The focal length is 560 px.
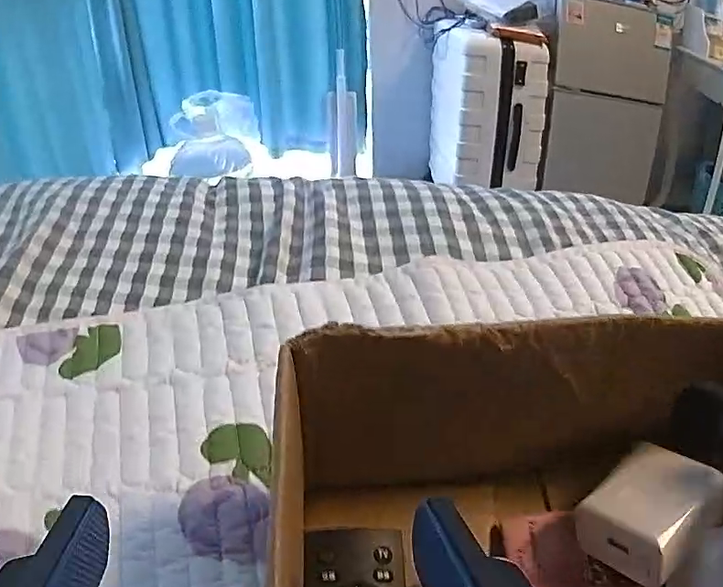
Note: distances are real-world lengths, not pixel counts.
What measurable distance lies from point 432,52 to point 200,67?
0.83 m

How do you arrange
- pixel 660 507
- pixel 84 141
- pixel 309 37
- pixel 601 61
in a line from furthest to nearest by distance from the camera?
1. pixel 309 37
2. pixel 84 141
3. pixel 601 61
4. pixel 660 507

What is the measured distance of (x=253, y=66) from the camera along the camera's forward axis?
1921mm

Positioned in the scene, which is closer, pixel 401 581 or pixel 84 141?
pixel 401 581

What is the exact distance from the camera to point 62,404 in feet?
0.84

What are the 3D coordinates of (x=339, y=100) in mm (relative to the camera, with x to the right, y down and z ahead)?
(-58, -706, 1975)

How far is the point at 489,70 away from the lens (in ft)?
4.84

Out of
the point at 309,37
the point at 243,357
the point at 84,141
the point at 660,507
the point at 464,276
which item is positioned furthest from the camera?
the point at 309,37

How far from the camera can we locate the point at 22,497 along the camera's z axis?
0.21m

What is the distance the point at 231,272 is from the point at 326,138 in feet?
6.03

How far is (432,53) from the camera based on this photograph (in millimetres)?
1813

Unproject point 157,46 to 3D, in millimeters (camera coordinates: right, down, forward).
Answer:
(-697, -928, 1827)

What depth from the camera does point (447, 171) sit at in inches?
69.74

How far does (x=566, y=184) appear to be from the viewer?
1.70 m

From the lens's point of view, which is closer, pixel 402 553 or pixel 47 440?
pixel 402 553

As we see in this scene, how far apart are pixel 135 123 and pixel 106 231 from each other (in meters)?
1.81

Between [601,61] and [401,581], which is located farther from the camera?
[601,61]

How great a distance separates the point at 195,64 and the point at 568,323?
2030 millimetres

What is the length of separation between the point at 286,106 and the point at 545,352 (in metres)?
2.00

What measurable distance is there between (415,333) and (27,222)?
0.34 meters

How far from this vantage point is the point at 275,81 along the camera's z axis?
195.1 cm

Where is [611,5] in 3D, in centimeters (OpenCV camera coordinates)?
(76.4, -85.1, 138.4)

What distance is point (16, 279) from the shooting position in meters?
0.32
